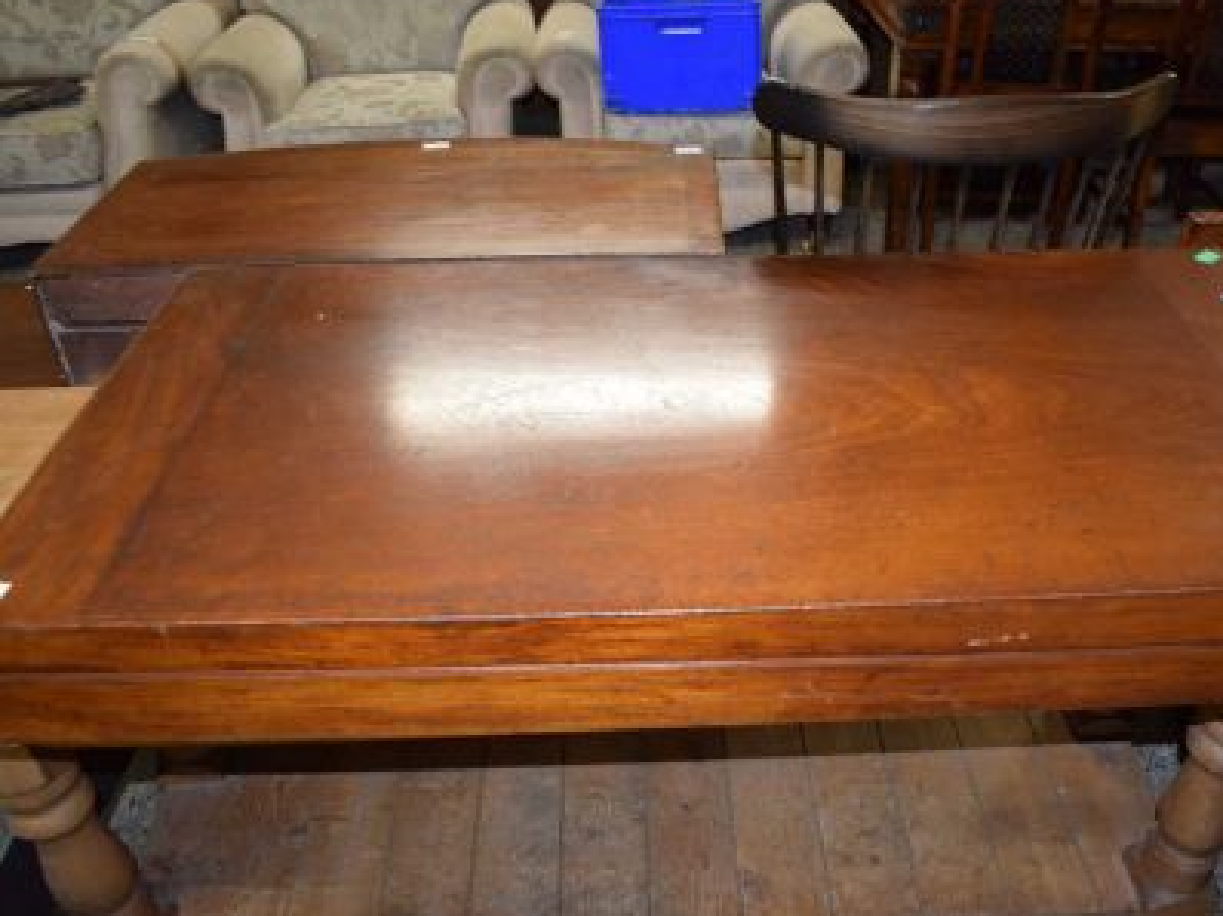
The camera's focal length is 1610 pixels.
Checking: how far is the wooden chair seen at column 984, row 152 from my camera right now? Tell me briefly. Somewhere near 2.1 m.
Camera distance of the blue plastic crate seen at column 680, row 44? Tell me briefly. Approximately 3.7 m.
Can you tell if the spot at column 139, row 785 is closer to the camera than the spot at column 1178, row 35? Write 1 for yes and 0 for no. 1
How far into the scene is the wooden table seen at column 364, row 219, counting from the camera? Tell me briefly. 2.4 m or so.
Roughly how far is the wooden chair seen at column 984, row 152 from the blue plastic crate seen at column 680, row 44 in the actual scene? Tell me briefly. Straight line: 1.7 m.
